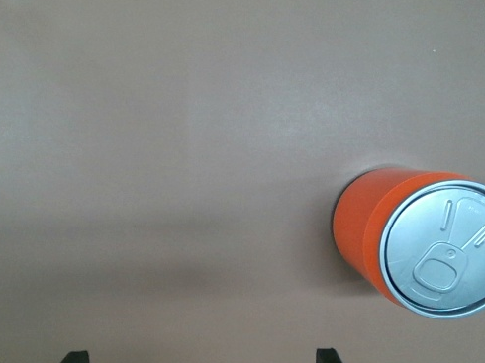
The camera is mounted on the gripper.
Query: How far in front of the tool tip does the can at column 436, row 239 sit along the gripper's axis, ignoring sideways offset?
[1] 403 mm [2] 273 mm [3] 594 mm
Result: 2
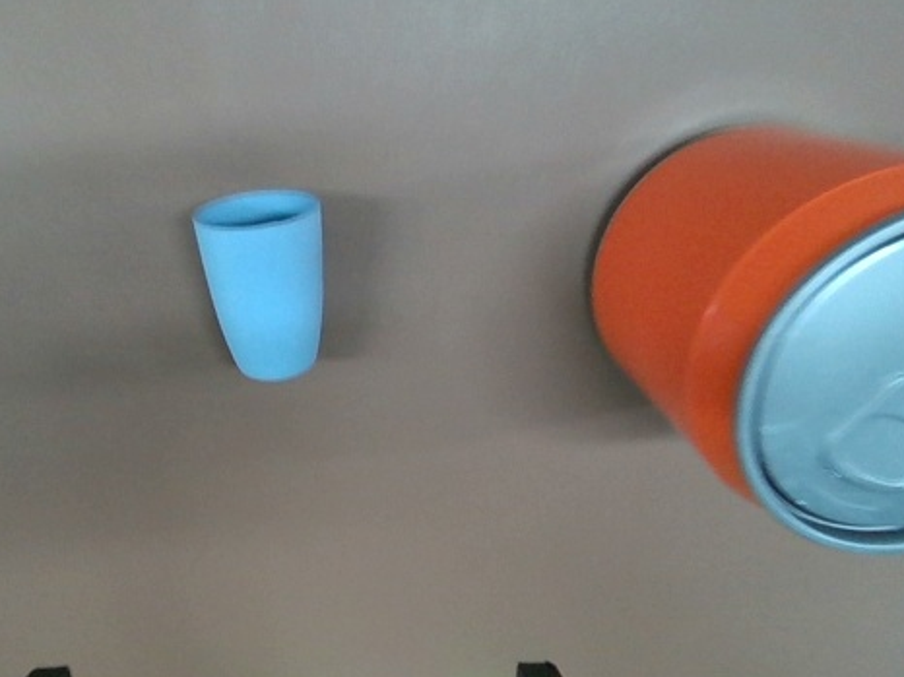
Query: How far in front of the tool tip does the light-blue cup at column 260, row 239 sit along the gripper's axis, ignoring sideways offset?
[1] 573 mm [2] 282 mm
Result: 2
